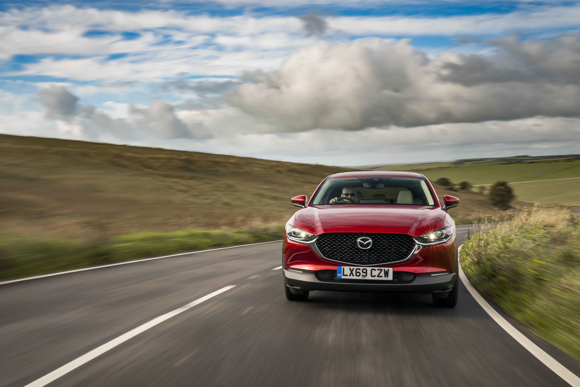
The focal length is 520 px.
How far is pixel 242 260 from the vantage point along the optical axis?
1169cm

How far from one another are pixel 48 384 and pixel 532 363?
3.56 meters

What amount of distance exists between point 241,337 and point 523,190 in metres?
71.8

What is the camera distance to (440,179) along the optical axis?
68049mm

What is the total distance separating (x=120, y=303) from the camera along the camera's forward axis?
6533 millimetres

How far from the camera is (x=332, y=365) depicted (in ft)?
13.0

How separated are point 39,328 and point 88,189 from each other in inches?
1198

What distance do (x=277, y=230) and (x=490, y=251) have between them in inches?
538

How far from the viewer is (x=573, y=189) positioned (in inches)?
2429

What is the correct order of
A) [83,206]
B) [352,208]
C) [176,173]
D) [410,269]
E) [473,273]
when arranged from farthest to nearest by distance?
[176,173] → [83,206] → [473,273] → [352,208] → [410,269]

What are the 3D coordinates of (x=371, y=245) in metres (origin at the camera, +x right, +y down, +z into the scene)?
(0.91, 0.58, 5.74)

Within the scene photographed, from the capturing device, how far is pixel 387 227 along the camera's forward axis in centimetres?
580

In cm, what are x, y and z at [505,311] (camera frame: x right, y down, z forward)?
(254, 139, 598)

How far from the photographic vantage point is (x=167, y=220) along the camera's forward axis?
83.3 ft

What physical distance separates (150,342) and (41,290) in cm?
379

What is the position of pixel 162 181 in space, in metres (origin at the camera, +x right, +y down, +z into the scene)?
(-10.18, -0.91, 41.63)

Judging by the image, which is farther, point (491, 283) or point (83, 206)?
point (83, 206)

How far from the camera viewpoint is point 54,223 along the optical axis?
20.4m

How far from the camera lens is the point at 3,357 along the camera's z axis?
4.22m

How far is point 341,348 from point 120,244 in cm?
1033

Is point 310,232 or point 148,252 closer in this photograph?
point 310,232

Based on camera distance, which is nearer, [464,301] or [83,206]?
[464,301]

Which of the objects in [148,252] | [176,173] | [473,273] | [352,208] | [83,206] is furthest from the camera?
[176,173]
